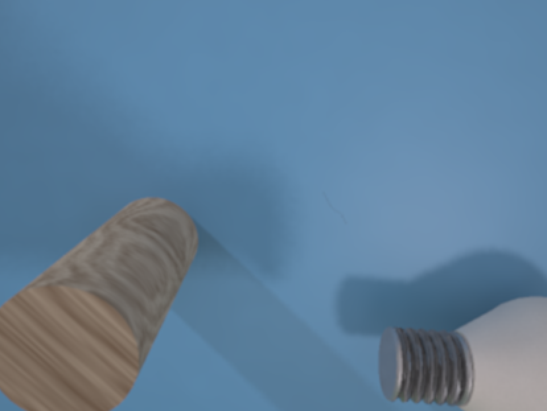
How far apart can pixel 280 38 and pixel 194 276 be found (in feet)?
0.320

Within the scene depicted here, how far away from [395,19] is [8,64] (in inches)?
5.49

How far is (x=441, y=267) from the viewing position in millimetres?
184

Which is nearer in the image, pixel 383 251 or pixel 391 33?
pixel 391 33

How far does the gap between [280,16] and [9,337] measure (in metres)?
0.127

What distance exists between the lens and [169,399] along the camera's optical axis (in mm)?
200

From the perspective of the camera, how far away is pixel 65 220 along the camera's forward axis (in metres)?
0.179

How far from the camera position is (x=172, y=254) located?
0.144 meters

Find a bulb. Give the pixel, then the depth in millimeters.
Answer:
(517, 373), 146 millimeters

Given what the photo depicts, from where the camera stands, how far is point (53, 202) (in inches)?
7.00

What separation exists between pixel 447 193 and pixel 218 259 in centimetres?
9.4

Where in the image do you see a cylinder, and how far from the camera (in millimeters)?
[93,315], 101 millimeters

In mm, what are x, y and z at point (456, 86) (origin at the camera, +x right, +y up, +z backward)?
(68, 44, -166)

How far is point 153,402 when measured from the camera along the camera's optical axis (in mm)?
200

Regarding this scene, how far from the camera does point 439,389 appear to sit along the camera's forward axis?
0.156 meters

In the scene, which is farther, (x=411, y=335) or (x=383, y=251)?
(x=383, y=251)

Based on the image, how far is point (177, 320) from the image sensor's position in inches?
7.49

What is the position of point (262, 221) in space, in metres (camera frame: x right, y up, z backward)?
(-0.004, -0.006, -0.179)
